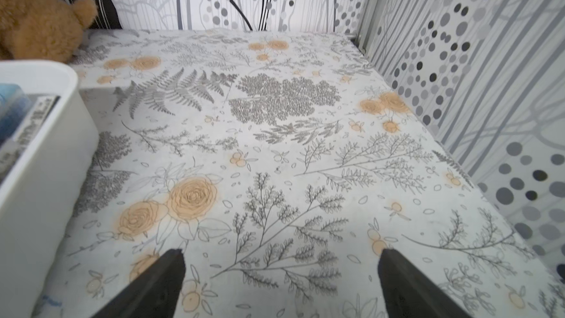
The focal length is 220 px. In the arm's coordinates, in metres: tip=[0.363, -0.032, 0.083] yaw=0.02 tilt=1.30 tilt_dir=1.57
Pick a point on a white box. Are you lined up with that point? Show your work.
White box: pixel (26, 222)
Going straight down, the gripper lands at: (274, 304)
Gap right in the image ≈ -0.142 m
Gap up in the image ≈ 0.022 m
Image right, in the arm's axes = (cos(yaw), sin(yaw)) = (cos(0.02), sin(0.02)) = (1.000, 0.020)
Image up, in the arm's axes = (-sin(yaw), cos(yaw)) = (-0.020, 1.000)
Move = gap right × image right + gap up × image up = -0.142 × (1.000, 0.020) + 0.022 × (-0.020, 1.000) = (-0.142, 0.019) m
Target = tip + move = (0.363, -0.032) + (-0.142, 0.019) = (0.221, -0.013) m
Length of the move = √((-0.142)² + 0.019²) = 0.143 m
Lined up (within 0.02 m)? 0.143 ≥ 0.02, so no
